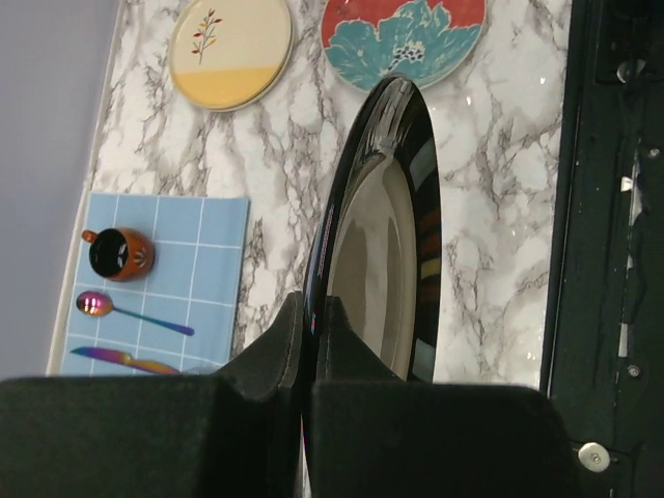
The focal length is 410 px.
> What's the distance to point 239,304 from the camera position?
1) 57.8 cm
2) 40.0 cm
1
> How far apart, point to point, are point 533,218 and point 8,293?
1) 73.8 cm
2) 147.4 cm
1
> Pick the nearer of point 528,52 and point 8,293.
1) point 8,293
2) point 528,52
2
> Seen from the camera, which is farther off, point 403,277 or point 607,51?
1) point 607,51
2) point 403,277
1
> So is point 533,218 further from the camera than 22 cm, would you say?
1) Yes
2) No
1
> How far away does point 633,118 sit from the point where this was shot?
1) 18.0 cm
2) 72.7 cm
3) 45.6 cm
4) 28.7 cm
3
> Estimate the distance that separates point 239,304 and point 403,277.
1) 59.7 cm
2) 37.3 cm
2
